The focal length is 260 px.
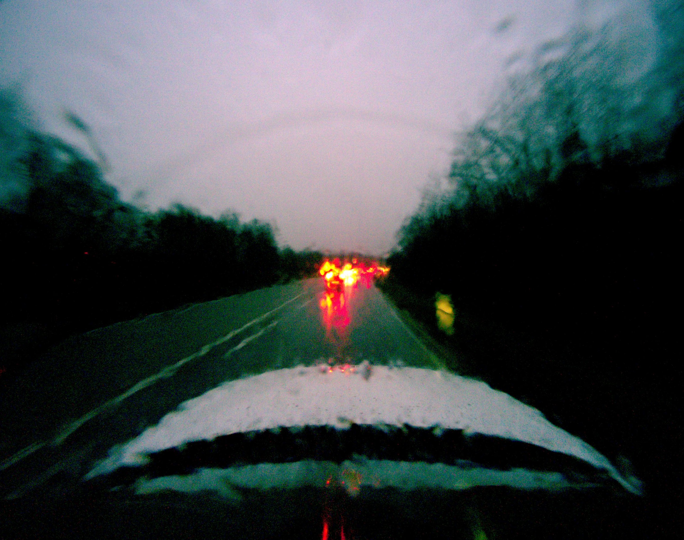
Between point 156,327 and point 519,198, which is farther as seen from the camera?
point 519,198

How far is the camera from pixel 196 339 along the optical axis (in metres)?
5.76

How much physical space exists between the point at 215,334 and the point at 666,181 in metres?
20.6

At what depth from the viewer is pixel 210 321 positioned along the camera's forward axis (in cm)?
775

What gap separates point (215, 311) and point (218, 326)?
110 inches

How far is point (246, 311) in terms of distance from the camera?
9628 millimetres

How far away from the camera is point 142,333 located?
632cm

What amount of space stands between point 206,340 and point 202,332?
34.1 inches

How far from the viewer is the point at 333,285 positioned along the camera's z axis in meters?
21.0

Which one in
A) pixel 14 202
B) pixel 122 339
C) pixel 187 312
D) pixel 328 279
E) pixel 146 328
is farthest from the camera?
pixel 328 279

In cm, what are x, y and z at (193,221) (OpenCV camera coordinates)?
(-1342, -411, 2245)

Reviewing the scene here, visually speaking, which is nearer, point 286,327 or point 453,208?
point 286,327

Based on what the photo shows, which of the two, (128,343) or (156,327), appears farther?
(156,327)

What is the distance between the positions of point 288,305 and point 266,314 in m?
2.07

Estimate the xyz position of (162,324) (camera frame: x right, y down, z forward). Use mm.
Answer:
(-5404, 1613, 7525)

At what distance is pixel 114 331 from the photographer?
6475mm

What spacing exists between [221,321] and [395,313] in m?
5.71

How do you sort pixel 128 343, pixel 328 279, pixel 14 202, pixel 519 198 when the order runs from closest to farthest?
1. pixel 128 343
2. pixel 519 198
3. pixel 14 202
4. pixel 328 279

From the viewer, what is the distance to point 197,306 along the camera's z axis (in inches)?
439

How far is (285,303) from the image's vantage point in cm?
1215

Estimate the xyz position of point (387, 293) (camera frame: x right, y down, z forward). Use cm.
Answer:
(266, 160, 1668)

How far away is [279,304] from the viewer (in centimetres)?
1146

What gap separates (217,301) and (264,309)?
4464 mm
